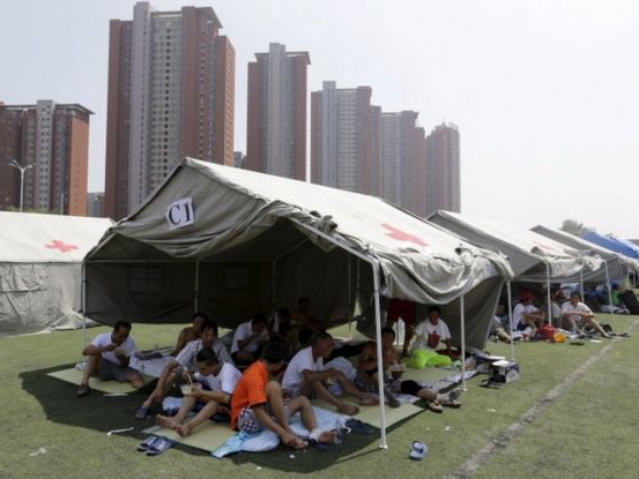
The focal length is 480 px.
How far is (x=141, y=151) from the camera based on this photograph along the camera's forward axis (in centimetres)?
3570

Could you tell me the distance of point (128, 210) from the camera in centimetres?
3589

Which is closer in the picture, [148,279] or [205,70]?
[148,279]

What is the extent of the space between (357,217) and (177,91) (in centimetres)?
3406

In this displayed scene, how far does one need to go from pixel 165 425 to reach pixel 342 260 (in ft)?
19.2

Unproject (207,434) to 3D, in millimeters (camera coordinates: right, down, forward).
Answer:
(-1099, 1914, 4697)

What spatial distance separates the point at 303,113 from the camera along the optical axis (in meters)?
39.1

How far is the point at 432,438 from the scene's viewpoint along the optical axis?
189 inches

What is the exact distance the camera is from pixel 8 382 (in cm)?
669

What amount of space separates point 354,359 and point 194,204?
376 centimetres

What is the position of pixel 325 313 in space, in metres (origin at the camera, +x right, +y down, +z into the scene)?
(0.13, 1.61, 10.41)

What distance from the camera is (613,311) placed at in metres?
15.0

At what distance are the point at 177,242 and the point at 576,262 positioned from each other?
1131 cm

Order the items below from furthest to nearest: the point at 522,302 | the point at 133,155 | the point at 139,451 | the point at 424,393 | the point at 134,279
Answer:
1. the point at 133,155
2. the point at 522,302
3. the point at 134,279
4. the point at 424,393
5. the point at 139,451

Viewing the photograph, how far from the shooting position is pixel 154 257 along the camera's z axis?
877cm

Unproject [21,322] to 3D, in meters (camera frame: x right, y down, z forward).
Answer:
(-6.69, 1.87, 10.75)

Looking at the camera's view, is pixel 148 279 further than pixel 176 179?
Yes

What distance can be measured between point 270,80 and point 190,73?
272 inches

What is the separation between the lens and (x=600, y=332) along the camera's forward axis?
37.2 feet

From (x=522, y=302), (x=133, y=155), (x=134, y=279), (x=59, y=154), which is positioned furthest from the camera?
(x=59, y=154)

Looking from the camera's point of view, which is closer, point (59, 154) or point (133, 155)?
point (133, 155)

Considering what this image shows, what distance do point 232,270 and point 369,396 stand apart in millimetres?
5045

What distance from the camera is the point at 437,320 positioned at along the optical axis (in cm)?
855
